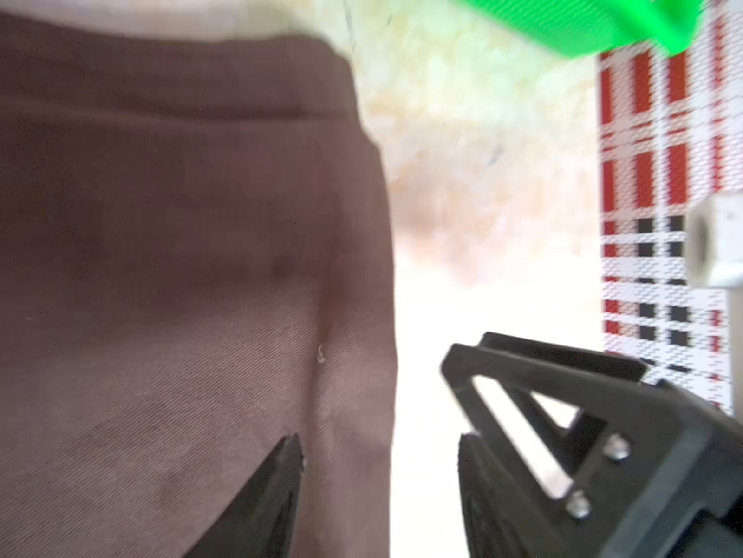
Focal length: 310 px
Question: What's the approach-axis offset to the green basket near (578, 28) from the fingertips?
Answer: Roughly 0.277 meters.

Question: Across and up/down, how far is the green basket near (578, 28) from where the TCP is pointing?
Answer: The move is 0.178 meters right and 0.146 meters up.

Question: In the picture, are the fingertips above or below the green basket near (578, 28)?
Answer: The fingertips appear below the green basket near (578, 28) in the picture.

